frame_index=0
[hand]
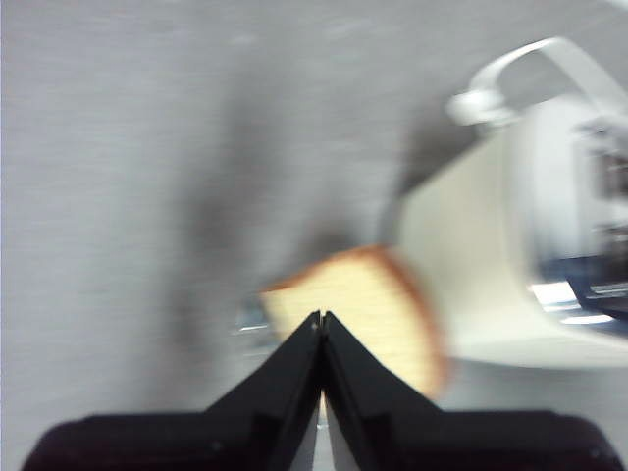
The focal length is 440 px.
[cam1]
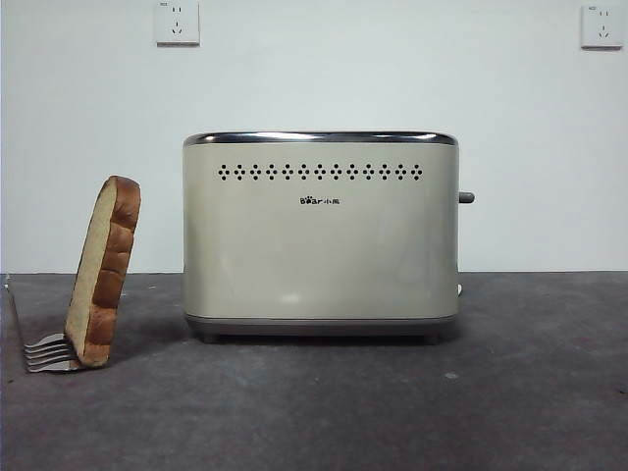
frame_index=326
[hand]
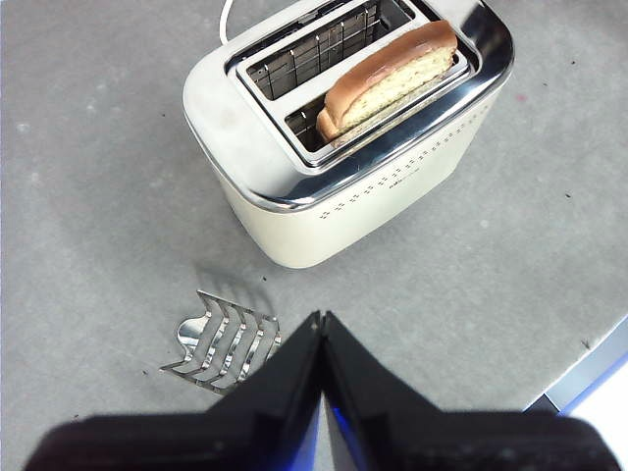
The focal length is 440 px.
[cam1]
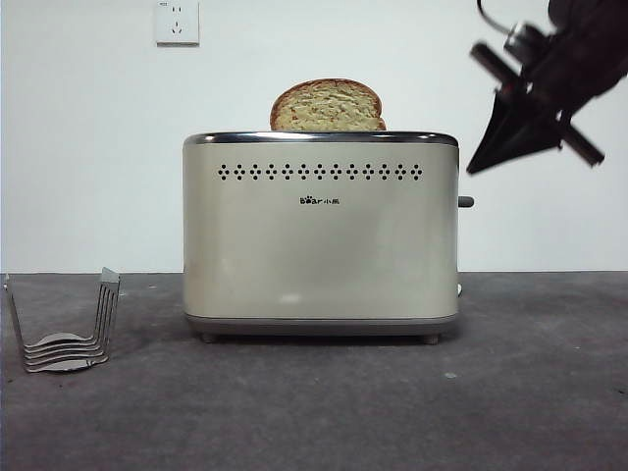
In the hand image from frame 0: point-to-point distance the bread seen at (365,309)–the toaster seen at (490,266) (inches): 3.0
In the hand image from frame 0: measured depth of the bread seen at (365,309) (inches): 10.4
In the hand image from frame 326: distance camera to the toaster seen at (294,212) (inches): 12.0
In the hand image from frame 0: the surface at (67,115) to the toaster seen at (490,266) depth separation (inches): 4.3
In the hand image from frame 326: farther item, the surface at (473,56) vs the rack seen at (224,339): rack seen at (224,339)
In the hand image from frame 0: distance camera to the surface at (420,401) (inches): 3.3
